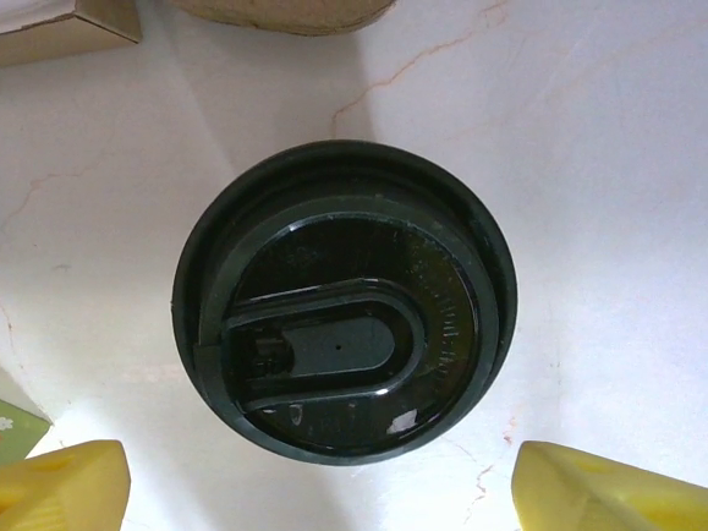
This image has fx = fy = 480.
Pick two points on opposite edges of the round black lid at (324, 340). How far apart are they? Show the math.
Physical size: about 7.9 cm
Edge pixels: (270, 450), (417, 156)
Size in the image = sqrt((417 - 270)^2 + (450 - 156)^2) = 329 px
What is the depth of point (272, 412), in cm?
12.0
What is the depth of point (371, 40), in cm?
20.1
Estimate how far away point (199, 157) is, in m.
0.216
